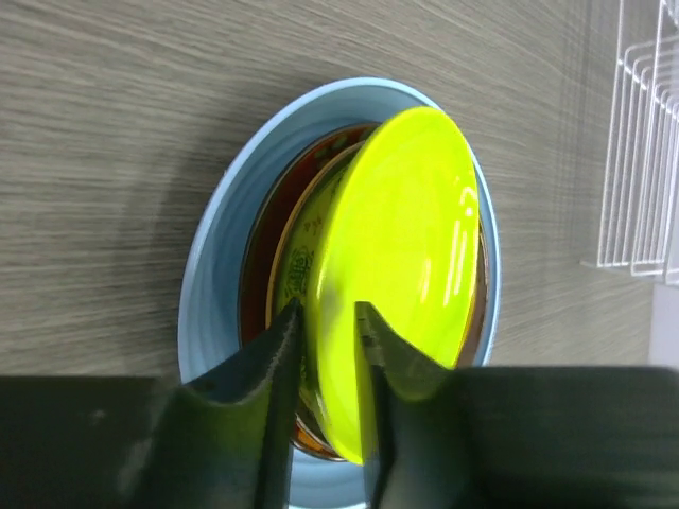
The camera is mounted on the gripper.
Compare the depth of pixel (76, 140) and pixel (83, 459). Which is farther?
Pixel (76, 140).

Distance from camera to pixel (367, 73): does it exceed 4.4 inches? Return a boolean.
True

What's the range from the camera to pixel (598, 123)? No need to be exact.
Approx. 17 inches.

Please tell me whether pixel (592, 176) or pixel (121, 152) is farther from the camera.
Pixel (592, 176).

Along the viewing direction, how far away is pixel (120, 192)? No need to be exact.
Approx. 6 inches.

